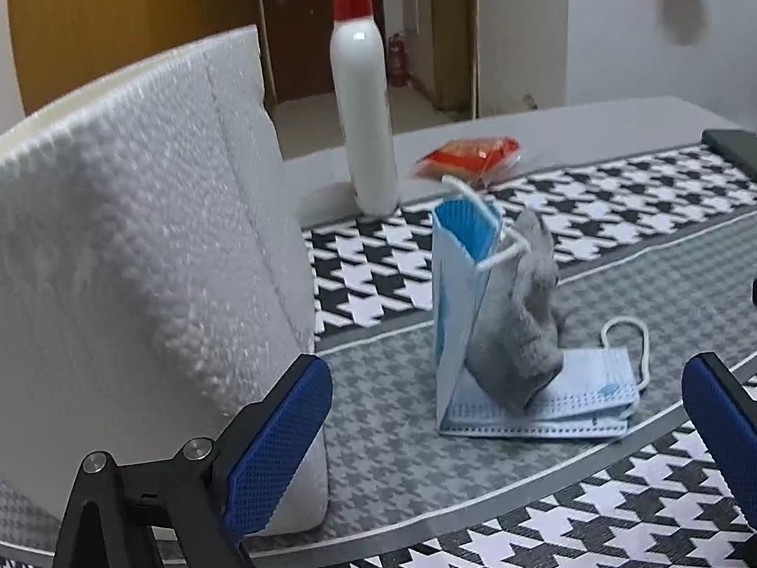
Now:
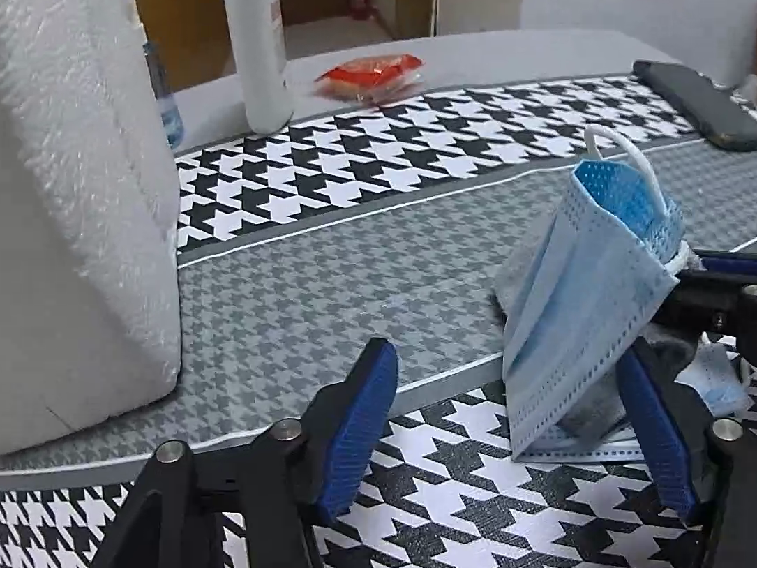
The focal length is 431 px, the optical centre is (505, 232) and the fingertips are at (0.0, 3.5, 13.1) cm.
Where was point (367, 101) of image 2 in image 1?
[476, 184]
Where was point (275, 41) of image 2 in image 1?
[388, 126]
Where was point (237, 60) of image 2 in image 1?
[348, 143]
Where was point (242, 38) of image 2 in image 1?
[354, 122]
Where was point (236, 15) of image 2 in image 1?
[349, 98]
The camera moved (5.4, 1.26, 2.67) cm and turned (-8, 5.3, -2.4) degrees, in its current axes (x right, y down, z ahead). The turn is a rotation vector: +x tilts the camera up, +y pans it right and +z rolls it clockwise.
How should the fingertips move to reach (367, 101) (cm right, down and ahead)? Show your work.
Match in image 1: (476, 184)
Lens distortion: too large to triangulate
Estimated depth ≈ 32.0 cm
Right of the camera ≈ -11.1 cm
Down from the camera ≈ -10.5 cm
From the fingertips = (right, down, depth) - fingertips = (-11.1, -10.5, 32.0) - (0.0, 3.5, 13.1) = (-11.1, -14.0, 18.9) cm
Between the fingers? no
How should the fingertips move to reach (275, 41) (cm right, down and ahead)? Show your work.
Match in image 1: (388, 126)
Lens distortion: too large to triangulate
Estimated depth ≈ 24.7 cm
Right of the camera ≈ -16.0 cm
Down from the camera ≈ -13.3 cm
From the fingertips = (right, down, depth) - fingertips = (-16.0, -13.3, 24.7) - (0.0, 3.5, 13.1) = (-16.0, -16.8, 11.6) cm
Between the fingers? no
